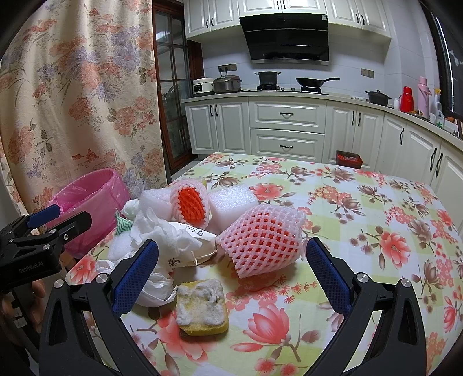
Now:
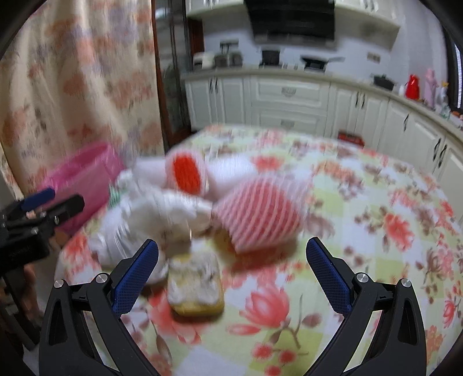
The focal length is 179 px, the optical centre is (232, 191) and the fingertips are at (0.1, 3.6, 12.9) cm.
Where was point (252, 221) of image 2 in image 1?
[253, 247]
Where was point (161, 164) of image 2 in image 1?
[166, 195]
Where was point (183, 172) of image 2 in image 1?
[188, 204]
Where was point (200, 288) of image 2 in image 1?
[206, 311]
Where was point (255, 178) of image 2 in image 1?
[255, 206]
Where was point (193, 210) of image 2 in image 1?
[198, 239]
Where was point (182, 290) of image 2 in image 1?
[189, 313]
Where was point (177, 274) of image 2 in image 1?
[184, 298]
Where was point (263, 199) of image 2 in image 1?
[263, 226]
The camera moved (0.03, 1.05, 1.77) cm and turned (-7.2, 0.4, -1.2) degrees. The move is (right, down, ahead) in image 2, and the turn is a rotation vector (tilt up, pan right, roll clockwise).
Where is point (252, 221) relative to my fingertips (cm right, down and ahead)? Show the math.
Match in image 1: (253, 247)
Lens distortion: small
Without the rotation = (253, 247) rotated by (7.2, -0.4, 1.2) degrees = (250, 223)
Disparity in x = 250 − 252 = -2 px, too small to triangulate
Depth by eye ≈ 18.0 cm
Right of the camera = (x − centre x) × depth ÷ focal length = (252 − 232) × 18.0 ÷ 179 = 2.0 cm
Down from the camera = (y − centre y) × depth ÷ focal length = (221 − 191) × 18.0 ÷ 179 = 3.0 cm
From the fingertips = (right, down, depth) − fingertips = (2.0, 3.0, 18.0) − (0.1, 3.6, 12.9) = (1.9, -0.6, 5.1) cm
Is that point where the fingertips would close? no
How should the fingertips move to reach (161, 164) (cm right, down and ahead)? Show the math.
Match in image 1: (166, 195)
Lens distortion: small
Without the rotation = (166, 195) rotated by (7.2, -0.4, 1.2) degrees = (164, 171)
Disparity in y = 171 − 164 = 7 px, too small to triangulate
Depth by eye ≈ 25.4 cm
Right of the camera ≈ -10.8 cm
Down from the camera ≈ -4.0 cm
From the fingertips = (right, down, depth) − fingertips = (-10.8, -4.0, 25.4) − (0.1, 3.6, 12.9) = (-10.9, -7.6, 12.5) cm
Is that point where the fingertips would close? no
